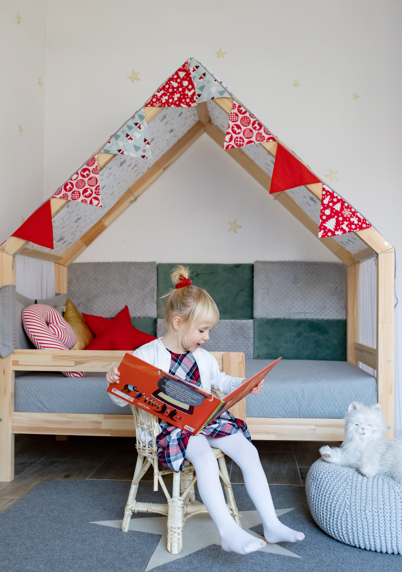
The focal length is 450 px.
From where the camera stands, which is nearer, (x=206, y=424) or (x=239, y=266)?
(x=206, y=424)

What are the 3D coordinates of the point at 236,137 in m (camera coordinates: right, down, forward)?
(0.13, -0.57, 1.71)

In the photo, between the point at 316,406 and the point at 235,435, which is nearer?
the point at 235,435

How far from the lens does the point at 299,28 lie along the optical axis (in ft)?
8.37

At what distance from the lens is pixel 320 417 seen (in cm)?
171

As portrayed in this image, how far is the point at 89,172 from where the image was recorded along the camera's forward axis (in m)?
1.76

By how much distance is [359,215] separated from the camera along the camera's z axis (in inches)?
64.2

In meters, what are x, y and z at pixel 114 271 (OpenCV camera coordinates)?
(-0.50, -0.08, 2.58)

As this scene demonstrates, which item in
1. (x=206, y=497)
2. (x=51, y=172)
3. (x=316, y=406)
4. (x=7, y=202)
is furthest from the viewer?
(x=51, y=172)

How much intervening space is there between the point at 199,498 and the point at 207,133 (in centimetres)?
187

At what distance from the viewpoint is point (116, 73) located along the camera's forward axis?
104 inches

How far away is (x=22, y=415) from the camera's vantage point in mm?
1774

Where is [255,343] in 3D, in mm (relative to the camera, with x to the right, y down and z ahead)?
(305, 319, 2482)

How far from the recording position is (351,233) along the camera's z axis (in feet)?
6.04

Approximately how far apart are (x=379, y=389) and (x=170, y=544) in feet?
3.08

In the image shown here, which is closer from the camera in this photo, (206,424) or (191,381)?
(206,424)

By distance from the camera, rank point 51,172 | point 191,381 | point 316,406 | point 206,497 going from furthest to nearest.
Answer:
point 51,172
point 316,406
point 191,381
point 206,497

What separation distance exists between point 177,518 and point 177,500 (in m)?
0.05

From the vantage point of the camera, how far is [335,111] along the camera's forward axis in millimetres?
2537

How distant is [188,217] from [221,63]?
2.95 ft

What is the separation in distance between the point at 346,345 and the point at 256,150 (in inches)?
45.8

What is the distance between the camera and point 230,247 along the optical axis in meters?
2.61

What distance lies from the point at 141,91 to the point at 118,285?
1.14 meters
